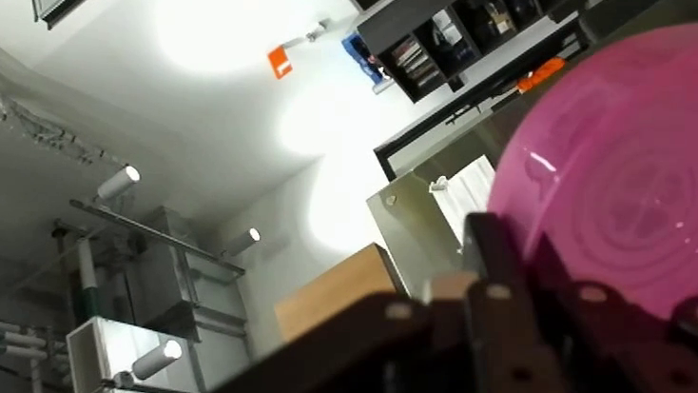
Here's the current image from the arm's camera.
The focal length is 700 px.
Report the depth value at the spot at pixel (516, 310). Answer in feet. Answer in JSON. Answer: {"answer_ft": 0.4}
quick check: the spot at pixel (16, 245) or the spot at pixel (457, 166) closer to cam? Answer in JSON. Answer: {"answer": "spot at pixel (457, 166)"}
Which has the lower depth value, the spot at pixel (269, 53) or the spot at pixel (261, 177)? Answer in JSON. Answer: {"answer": "spot at pixel (269, 53)"}
How much deeper does the spot at pixel (347, 197) sit in the image than the spot at pixel (45, 352)? Answer in feet. Answer in JSON. Answer: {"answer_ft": 3.0}
If you measured straight from the spot at pixel (269, 53) to the spot at pixel (16, 245) with a ruler, what would you get? Answer in feet. Answer in JSON. Answer: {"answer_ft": 9.0}
